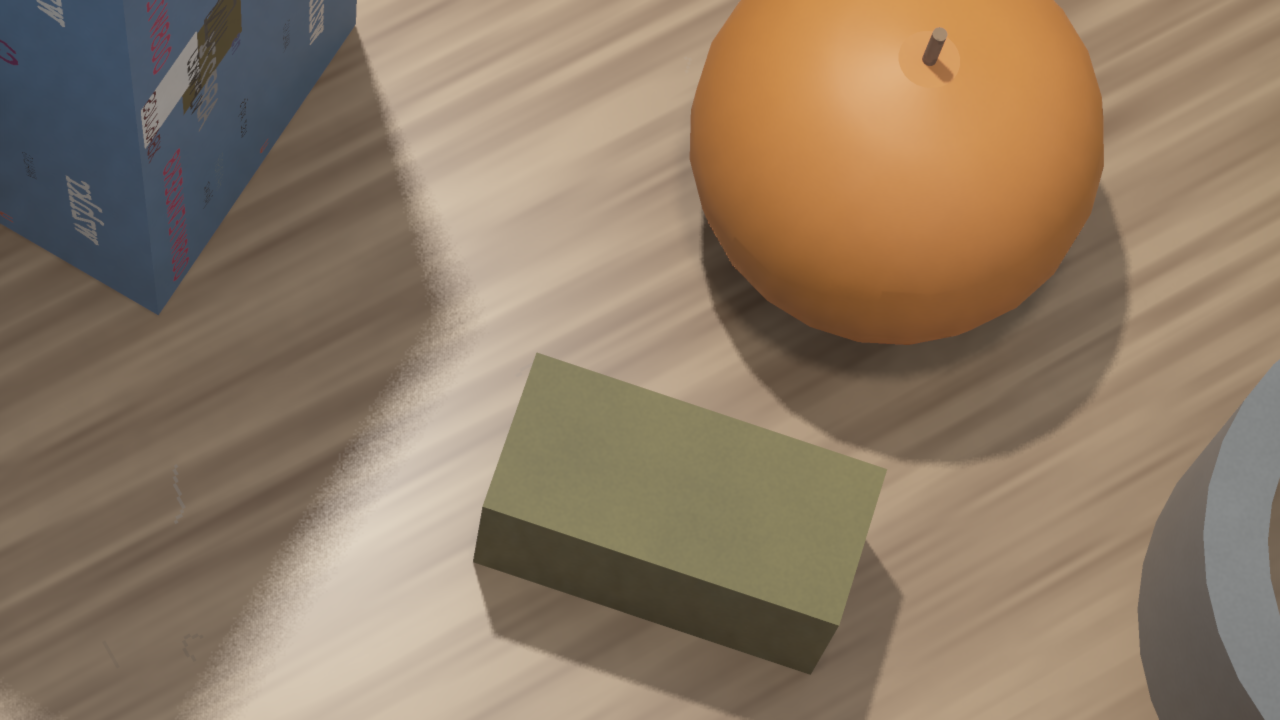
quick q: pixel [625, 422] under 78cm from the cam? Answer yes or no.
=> Yes.
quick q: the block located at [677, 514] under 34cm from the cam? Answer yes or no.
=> No.
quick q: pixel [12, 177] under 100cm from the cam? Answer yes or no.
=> Yes.
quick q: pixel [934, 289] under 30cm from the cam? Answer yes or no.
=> No.
